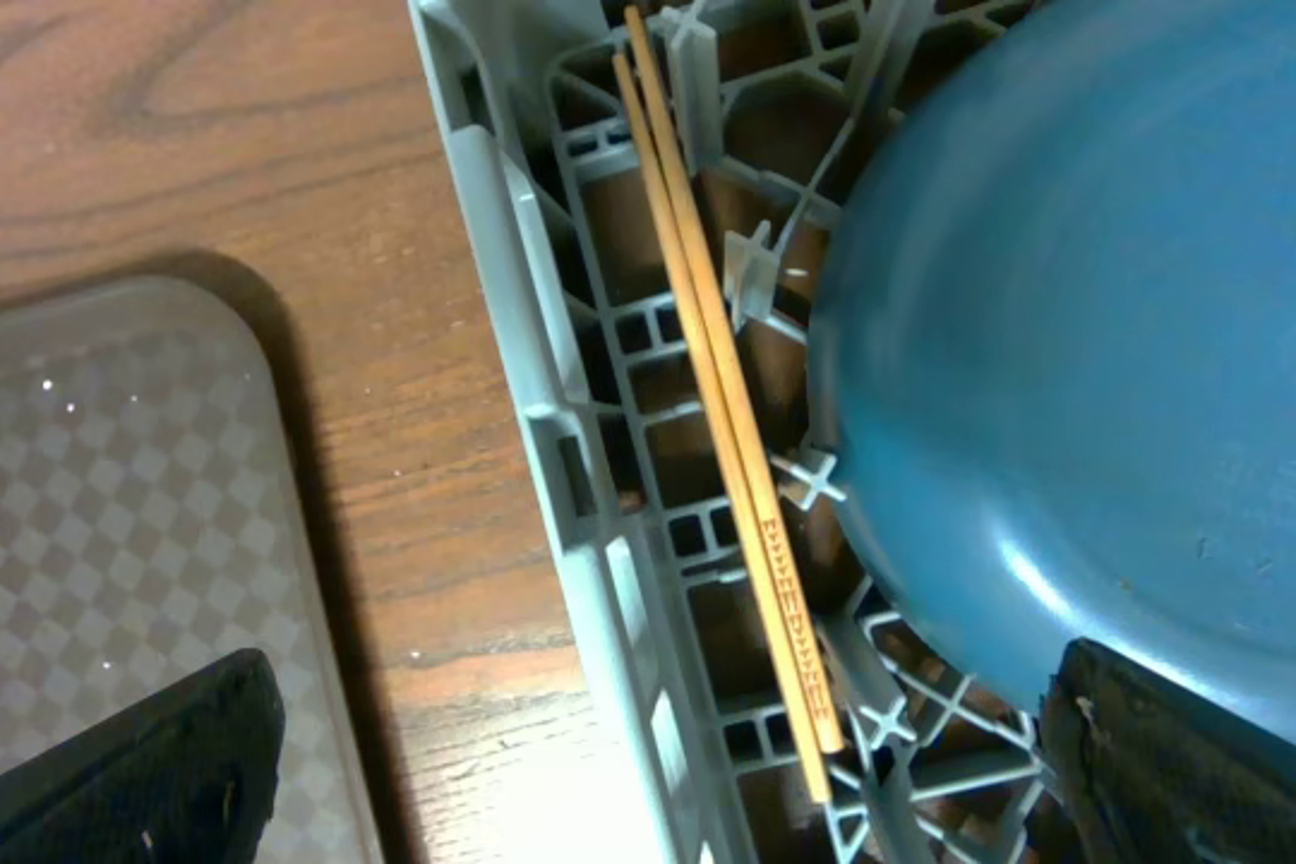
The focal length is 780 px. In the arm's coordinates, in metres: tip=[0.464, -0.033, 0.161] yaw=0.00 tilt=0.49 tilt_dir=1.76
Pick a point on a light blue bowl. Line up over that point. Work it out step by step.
Light blue bowl: pixel (1119, 363)
Spot straight below the gripper: (700, 565)
Gap right in the picture ≈ 0.088 m
Gap up in the picture ≈ 0.052 m
Picture right, in the arm's axes = (cos(yaw), sin(yaw)) = (cos(0.00), sin(0.00)) = (1.000, 0.000)
Picture up, in the arm's axes = (-sin(yaw), cos(yaw)) = (0.000, 1.000)
Move = gap right × picture right + gap up × picture up = 0.088 × (1.000, 0.000) + 0.052 × (0.000, 1.000) = (0.088, 0.052) m
Goal = tip + move = (0.464, -0.033) + (0.088, 0.052) = (0.552, 0.019) m
Distance to move = √(0.088² + 0.052²) = 0.102 m
Lined up before the move (within 0.02 m)? 0.102 ≥ 0.02, so no
